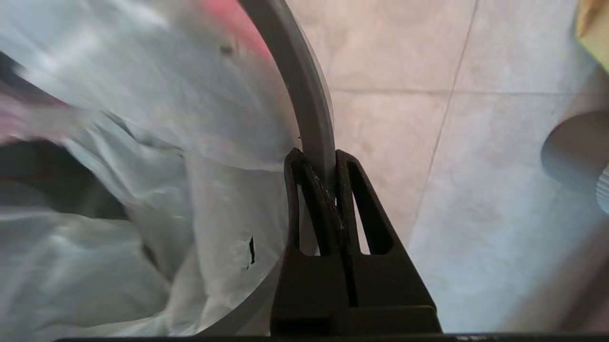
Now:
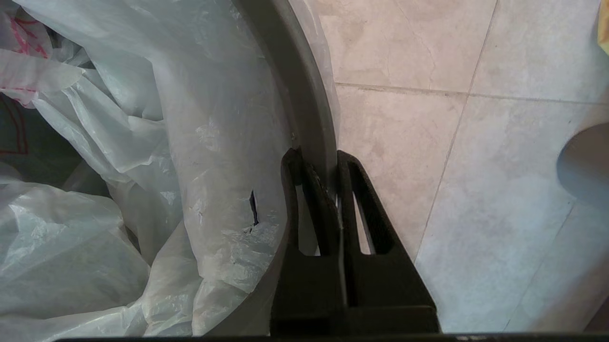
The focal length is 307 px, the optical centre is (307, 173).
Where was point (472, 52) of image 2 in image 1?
[454, 52]
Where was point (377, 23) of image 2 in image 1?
[359, 30]
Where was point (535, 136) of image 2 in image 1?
[520, 128]
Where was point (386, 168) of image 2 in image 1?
[375, 164]
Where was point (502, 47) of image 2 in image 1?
[483, 46]
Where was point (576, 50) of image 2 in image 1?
[556, 45]
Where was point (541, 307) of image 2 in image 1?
[530, 285]
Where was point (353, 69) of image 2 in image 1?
[339, 74]
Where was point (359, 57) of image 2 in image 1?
[344, 63]
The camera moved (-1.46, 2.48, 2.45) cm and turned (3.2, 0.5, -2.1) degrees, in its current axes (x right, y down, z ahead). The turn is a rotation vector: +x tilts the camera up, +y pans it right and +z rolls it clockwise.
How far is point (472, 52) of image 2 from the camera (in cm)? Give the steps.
Match in image 1: (454, 52)
Lens distortion: small
With the camera's turn undone = (454, 52) rotated by (-3.2, -0.5, 2.1) degrees = (452, 77)
Shift in y = 77 − 52 = 25 px
Pixels from centre = 77 − 173 = -96 px
Depth = (focal length × move down − pixels from centre × move ahead) ÷ shift = (307 × 2.48 − (-96) × 2.45) ÷ 25 = (761.36 − (-235.2)) ÷ 25 = 996.56 ÷ 25 = 39.9 cm
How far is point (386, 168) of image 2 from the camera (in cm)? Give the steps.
Match in image 1: (375, 164)
Lens distortion: small
With the camera's turn undone = (375, 164) rotated by (-3.2, -0.5, 2.1) degrees = (372, 184)
Shift in y = 184 − 168 = 16 px
Pixels from centre = 184 − 173 = 11 px
Depth = (focal length × move down − pixels from centre × move ahead) ÷ shift = (307 × 2.48 − 11 × 2.45) ÷ 16 = (761.36 − 26.95) ÷ 16 = 734.41 ÷ 16 = 45.9 cm
